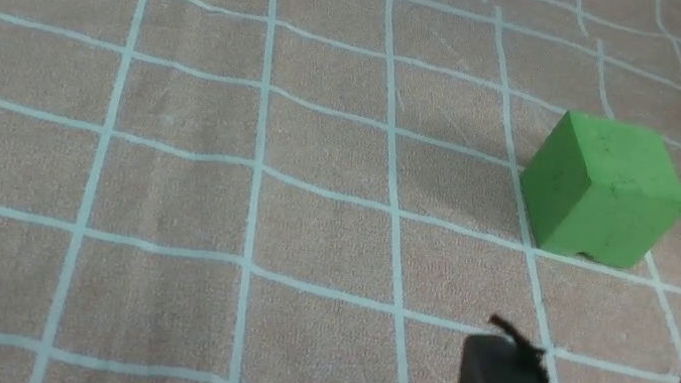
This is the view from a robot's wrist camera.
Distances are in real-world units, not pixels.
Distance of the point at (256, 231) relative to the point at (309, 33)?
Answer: Around 3.9 inches.
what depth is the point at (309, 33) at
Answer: Maybe 13.0 inches.
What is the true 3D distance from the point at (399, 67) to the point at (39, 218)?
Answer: Roughly 6.2 inches in a straight line.
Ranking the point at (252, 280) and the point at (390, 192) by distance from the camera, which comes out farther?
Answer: The point at (390, 192) is the farther one.
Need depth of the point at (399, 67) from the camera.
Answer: About 13.5 inches from the camera.
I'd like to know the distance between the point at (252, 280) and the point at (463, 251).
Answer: Roughly 3.0 inches in a straight line.
